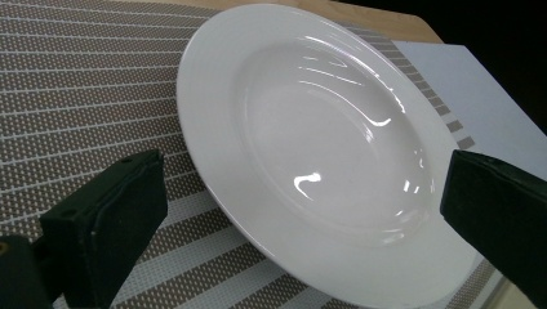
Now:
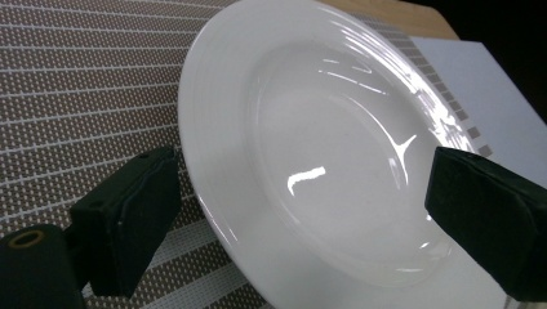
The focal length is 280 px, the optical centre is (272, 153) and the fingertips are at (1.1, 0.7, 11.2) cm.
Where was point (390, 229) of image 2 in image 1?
[372, 200]
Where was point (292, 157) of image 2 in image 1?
[285, 151]
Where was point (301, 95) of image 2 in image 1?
[284, 90]
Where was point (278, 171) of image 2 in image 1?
[274, 164]
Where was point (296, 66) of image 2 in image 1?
[277, 63]
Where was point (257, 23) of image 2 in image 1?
[241, 29]
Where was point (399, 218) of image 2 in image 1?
[380, 190]
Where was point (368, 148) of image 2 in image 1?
[348, 134]
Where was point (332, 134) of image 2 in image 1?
[315, 123]
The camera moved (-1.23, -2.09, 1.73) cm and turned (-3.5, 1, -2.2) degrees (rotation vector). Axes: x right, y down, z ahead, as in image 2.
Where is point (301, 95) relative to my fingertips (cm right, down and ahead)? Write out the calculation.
Same point in image 1: (284, 90)
Lens distortion: small
Without the rotation = (284, 90) rotated by (3.5, -1, 2.2) degrees = (282, 72)
Disparity in y = 72 − 95 = -23 px
Pixels from centre = 72 − 153 = -81 px
Depth = (focal length × move down − pixels from centre × move ahead) ÷ disparity = (280 × (-2.09) − (-81) × 1.73) ÷ (-23) = (-585.2 − (-140.13)) ÷ (-23) = -445.07 ÷ (-23) = 19.4 cm
Right of the camera = (x − centre x) × depth ÷ focal length = (301 − 272) × 19.4 ÷ 280 = 2.0 cm
Down from the camera = (y − centre y) × depth ÷ focal length = (95 − 153) × 19.4 ÷ 280 = -4.0 cm
Offset = (right, down, depth) − fingertips = (2.0, -4.0, 19.4) − (1.1, 0.7, 11.2) = (0.9, -4.7, 8.2) cm
Would the fingertips close on that exact spot? no
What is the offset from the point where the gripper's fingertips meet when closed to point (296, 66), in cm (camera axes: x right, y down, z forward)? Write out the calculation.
Same point in image 1: (277, 63)
Lens distortion: small
Without the rotation = (277, 63) rotated by (3.5, -1, 2.2) degrees = (276, 44)
Disparity in y = 44 − 66 = -22 px
Pixels from centre = 44 − 153 = -109 px
Depth = (focal length × move down − pixels from centre × move ahead) ÷ disparity = (280 × (-2.09) − (-109) × 1.73) ÷ (-22) = (-585.2 − (-188.57)) ÷ (-22) = -396.63 ÷ (-22) = 18.0 cm
Right of the camera = (x − centre x) × depth ÷ focal length = (296 − 272) × 18.0 ÷ 280 = 1.5 cm
Down from the camera = (y − centre y) × depth ÷ focal length = (66 − 153) × 18.0 ÷ 280 = -5.6 cm
Offset = (right, down, depth) − fingertips = (1.5, -5.6, 18.0) − (1.1, 0.7, 11.2) = (0.4, -6.3, 6.8) cm
Would the fingertips close on that exact spot? no
